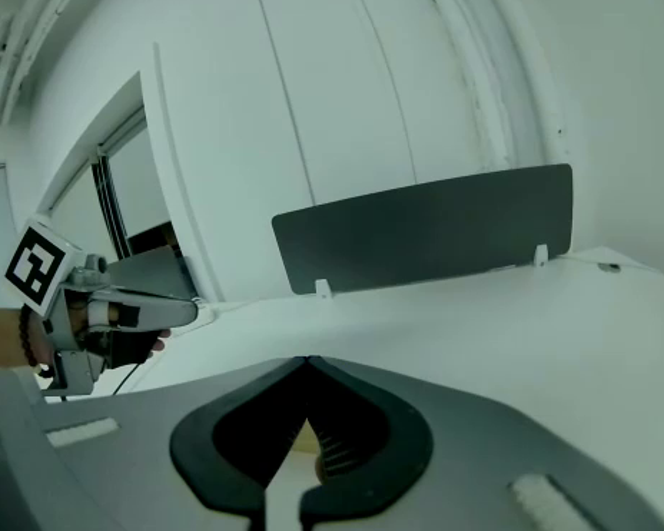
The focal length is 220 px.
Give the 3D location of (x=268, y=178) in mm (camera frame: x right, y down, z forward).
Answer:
(-194, -270, 616)

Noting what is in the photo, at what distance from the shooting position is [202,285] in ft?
2.510

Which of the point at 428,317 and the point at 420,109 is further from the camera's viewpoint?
the point at 420,109

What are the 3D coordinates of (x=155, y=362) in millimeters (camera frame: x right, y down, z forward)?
(-440, 257, 422)

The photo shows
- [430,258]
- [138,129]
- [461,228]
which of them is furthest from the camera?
[138,129]

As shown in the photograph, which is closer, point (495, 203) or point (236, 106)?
point (495, 203)

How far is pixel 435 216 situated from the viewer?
1.555 feet

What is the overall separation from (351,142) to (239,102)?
381mm

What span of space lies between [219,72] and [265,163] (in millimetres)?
376

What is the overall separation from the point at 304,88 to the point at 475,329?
2.389 feet

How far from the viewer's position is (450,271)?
524mm

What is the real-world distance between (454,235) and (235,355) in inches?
22.48

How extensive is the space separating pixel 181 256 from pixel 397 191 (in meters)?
0.800

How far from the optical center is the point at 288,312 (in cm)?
56.6

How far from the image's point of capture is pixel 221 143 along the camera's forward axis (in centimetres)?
59.1

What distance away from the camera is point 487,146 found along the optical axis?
18.01 inches

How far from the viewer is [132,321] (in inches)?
5.72

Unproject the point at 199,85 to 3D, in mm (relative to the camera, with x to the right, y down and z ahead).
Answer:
(-442, -622, 519)

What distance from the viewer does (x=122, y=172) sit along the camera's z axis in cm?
87.3

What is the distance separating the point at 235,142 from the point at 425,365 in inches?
30.00

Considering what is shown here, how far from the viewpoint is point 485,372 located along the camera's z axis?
0.904 ft

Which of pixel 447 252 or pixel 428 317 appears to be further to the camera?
pixel 447 252

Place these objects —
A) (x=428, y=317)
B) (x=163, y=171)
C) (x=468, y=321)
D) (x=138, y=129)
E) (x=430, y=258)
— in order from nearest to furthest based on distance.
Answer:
(x=468, y=321), (x=428, y=317), (x=430, y=258), (x=163, y=171), (x=138, y=129)
